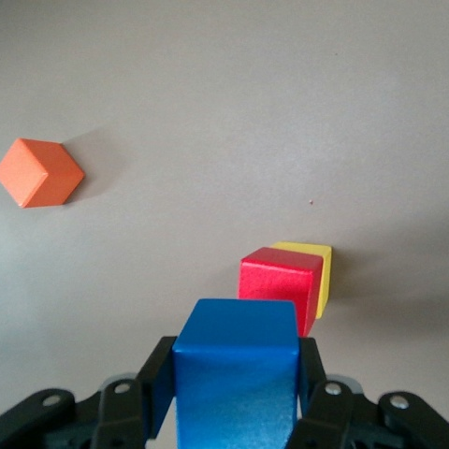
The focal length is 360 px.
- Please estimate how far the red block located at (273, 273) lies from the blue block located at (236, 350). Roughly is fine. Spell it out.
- nine centimetres
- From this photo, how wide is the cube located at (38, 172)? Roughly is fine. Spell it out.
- seven centimetres
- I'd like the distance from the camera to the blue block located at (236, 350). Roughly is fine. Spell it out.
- fourteen centimetres
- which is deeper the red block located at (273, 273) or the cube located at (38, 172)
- the cube
